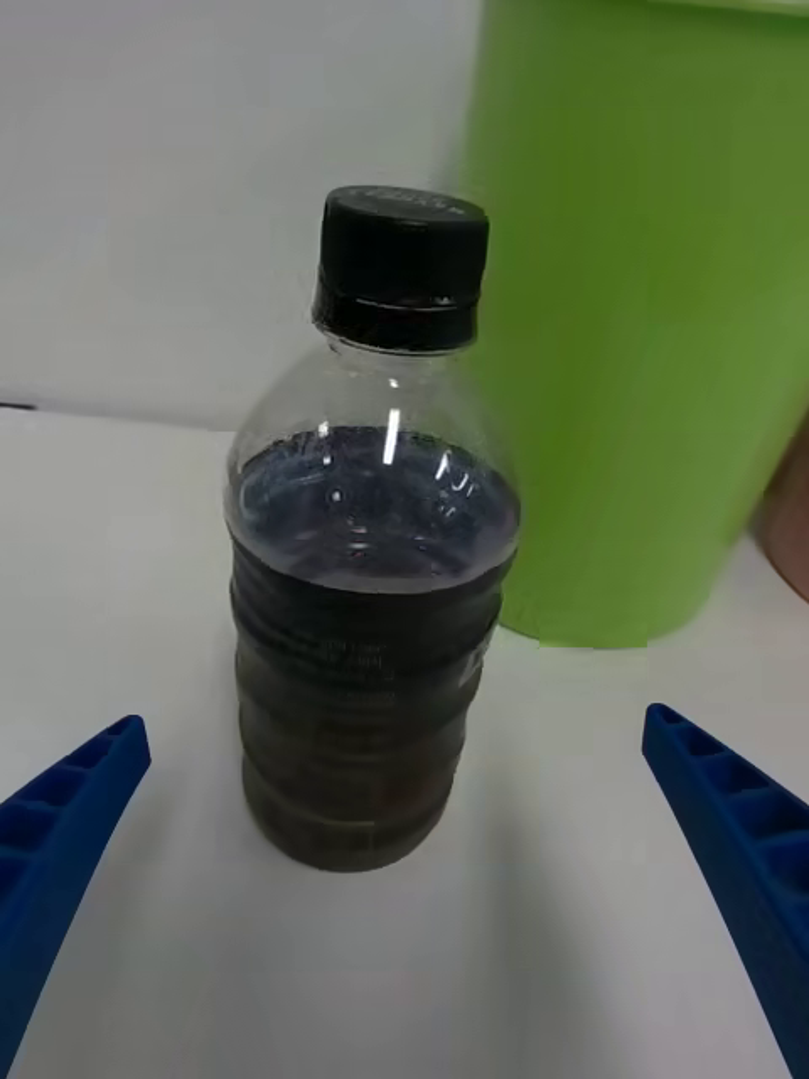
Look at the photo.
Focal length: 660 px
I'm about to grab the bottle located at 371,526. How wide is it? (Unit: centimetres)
6.2 cm.

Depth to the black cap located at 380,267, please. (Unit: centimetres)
11.0 cm.

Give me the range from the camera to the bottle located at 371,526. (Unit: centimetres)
12.7 cm.

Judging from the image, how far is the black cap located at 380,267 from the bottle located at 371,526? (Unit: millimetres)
46 mm.

